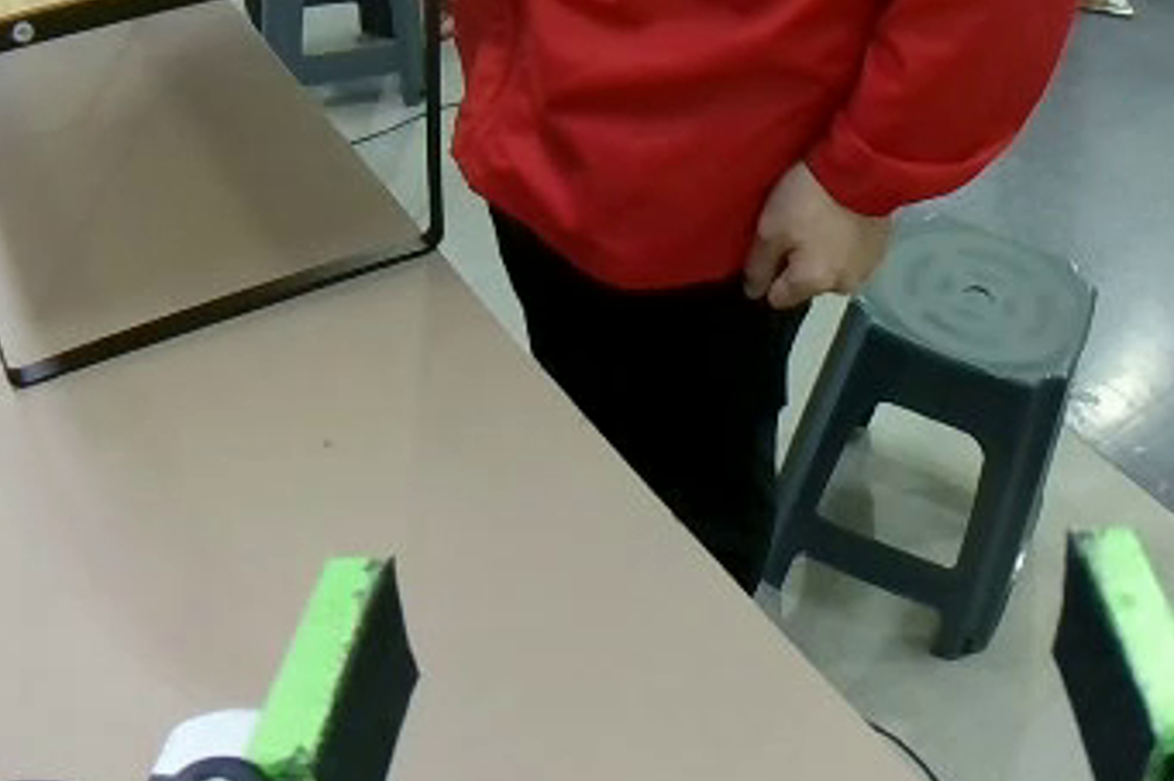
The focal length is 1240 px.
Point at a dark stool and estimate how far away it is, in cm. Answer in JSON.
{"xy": [938, 362], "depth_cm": 124.9}
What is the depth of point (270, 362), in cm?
49.9
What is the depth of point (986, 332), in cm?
128.5
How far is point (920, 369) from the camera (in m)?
1.26
